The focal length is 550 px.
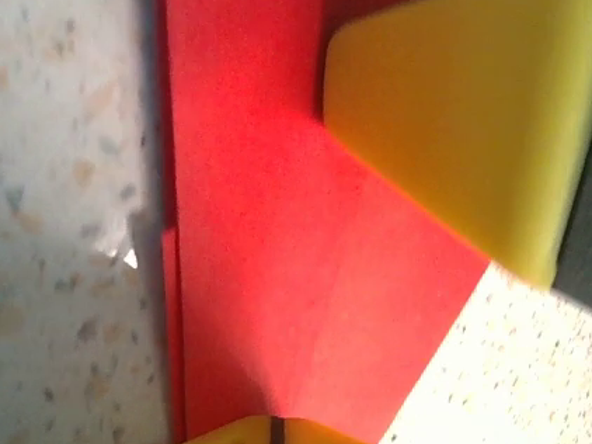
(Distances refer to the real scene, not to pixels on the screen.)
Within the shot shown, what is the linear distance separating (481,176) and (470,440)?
117mm

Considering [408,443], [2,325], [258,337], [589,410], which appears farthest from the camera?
[589,410]

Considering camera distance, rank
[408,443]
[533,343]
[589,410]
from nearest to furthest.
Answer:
[408,443] → [533,343] → [589,410]

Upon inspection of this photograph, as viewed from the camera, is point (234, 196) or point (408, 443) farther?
point (408, 443)

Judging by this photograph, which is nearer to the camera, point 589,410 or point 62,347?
point 62,347

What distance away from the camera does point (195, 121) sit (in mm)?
68

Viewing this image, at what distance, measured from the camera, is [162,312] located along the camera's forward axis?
7.2 centimetres

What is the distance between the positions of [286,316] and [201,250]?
2.2 cm

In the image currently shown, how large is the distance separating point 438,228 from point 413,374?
3.4 cm

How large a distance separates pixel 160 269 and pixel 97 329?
1.1cm

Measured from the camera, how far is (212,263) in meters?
0.075

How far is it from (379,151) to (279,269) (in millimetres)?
24

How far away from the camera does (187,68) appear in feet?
0.213

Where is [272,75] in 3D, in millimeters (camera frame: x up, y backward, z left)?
(20, -74, 3)

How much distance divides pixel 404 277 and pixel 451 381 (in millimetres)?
42

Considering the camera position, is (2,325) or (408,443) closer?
(2,325)

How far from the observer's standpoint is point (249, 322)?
8.3 cm

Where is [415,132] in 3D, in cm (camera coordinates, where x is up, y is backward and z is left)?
(1.1, -6.8, -1.5)

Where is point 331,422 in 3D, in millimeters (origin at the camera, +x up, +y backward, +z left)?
(-39, -105, -7)

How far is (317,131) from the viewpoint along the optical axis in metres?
0.082

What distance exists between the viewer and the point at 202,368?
0.257 feet

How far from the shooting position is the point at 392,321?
4.32 inches

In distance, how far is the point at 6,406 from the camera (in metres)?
0.061
